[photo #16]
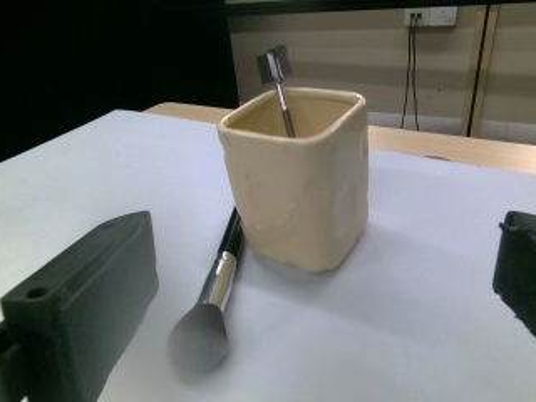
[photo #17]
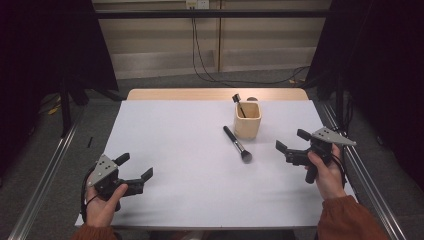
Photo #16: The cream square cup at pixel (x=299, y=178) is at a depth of 210mm.
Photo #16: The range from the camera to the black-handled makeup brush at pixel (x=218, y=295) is 240mm.
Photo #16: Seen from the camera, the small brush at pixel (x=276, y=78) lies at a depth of 269mm.
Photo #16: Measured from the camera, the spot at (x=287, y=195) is 223mm away.
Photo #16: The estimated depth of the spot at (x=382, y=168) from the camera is 364mm.
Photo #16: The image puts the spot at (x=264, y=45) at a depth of 1625mm.
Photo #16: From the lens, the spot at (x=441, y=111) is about 1381mm away.
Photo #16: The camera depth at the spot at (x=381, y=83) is 1431mm.
